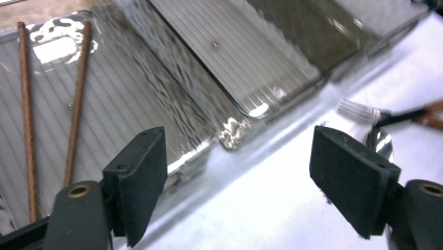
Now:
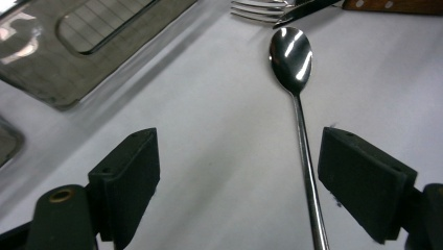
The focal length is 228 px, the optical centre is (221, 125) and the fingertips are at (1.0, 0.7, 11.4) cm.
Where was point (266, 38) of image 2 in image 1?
[361, 131]
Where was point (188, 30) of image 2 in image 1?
[308, 114]
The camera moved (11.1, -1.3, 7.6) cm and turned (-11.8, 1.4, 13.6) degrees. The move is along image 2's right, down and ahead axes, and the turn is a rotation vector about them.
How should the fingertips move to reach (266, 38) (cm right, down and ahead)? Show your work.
Same point in image 1: (361, 131)
Lens distortion: small
Corrected for the turn = (361, 131) rotated by (11.8, -1.4, -13.6) degrees = (349, 51)
Parallax in x = 349 − 266 = 83 px
Pixels from centre = 349 − 221 = 128 px
Depth = (focal length × move right − pixels from centre × move ahead) / parallax = (228 × 11.1 − 128 × 7.6) / 83 = (2530.8 − 972.8) / 83 = 1558 / 83 = 18.8 cm
Right of the camera ≈ 3.8 cm
Down from the camera ≈ -7.3 cm
Offset = (right, down, depth) − fingertips = (3.8, -7.3, 18.8) − (1.0, 0.7, 11.4) = (2.8, -8.0, 7.4) cm
Would the fingertips close on that exact spot? no
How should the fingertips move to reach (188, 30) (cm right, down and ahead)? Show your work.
Same point in image 1: (308, 114)
Lens distortion: small
Corrected for the turn = (308, 114) rotated by (11.8, -1.4, -13.6) degrees = (294, 46)
Parallax in x = 294 − 188 = 106 px
Pixels from centre = 294 − 221 = 73 px
Depth = (focal length × move right − pixels from centre × move ahead) / parallax = (228 × 11.1 − 73 × 7.6) / 106 = (2530.8 − 554.8) / 106 = 1976 / 106 = 18.6 cm
Right of the camera = (x − centre x) × depth / focal length = (188 − 221) × 18.6 / 228 = -2.7 cm
Down from the camera = (y − centre y) × depth / focal length = (30 − 125) × 18.6 / 228 = -7.8 cm
Offset = (right, down, depth) − fingertips = (-2.7, -7.8, 18.6) − (1.0, 0.7, 11.4) = (-3.7, -8.5, 7.2) cm
Would the fingertips close on that exact spot? no
